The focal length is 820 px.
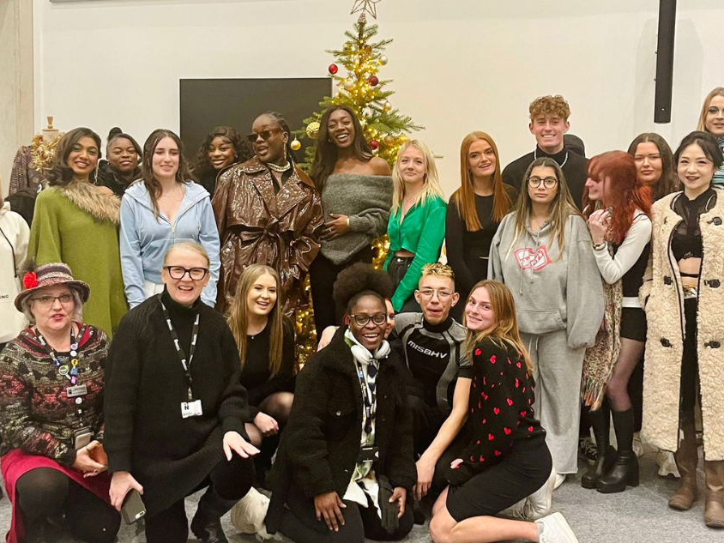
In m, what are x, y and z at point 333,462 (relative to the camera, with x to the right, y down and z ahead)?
(-0.12, 0.80, 3.43)

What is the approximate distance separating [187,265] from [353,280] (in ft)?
2.34

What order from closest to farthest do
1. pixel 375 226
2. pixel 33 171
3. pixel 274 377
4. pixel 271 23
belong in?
pixel 274 377 < pixel 375 226 < pixel 33 171 < pixel 271 23

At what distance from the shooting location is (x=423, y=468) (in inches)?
143

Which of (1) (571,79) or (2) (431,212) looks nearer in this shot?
(2) (431,212)

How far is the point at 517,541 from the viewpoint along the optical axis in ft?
11.7

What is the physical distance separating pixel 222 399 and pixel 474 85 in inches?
180

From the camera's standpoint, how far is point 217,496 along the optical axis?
3397 millimetres

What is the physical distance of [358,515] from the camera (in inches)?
135

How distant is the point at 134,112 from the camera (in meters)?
7.91

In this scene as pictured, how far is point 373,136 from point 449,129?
5.52ft

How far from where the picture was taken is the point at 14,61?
803cm

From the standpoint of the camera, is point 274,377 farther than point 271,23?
No

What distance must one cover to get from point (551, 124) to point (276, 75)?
3561 mm

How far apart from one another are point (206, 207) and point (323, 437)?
154 cm

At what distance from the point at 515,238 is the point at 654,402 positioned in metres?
1.06

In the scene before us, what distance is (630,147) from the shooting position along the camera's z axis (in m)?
4.53

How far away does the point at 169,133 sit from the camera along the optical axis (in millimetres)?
4298

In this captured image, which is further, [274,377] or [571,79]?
[571,79]

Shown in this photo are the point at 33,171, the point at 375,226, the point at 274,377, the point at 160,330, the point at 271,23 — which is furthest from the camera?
the point at 271,23

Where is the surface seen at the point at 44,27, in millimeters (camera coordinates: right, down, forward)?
(-3140, -2416, 8152)

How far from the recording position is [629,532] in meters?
3.69

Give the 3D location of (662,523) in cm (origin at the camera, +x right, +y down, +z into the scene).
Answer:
(140, 118, 379)
